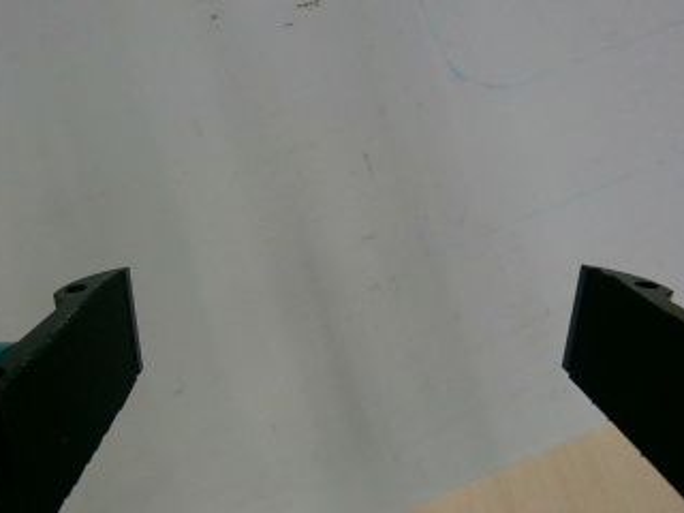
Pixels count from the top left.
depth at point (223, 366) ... 241 mm.
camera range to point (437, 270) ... 259 mm.
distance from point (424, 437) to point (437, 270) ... 89 mm.
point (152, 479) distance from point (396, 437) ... 129 mm.
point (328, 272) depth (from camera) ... 251 mm.
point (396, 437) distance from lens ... 250 mm.
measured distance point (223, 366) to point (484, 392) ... 141 mm.
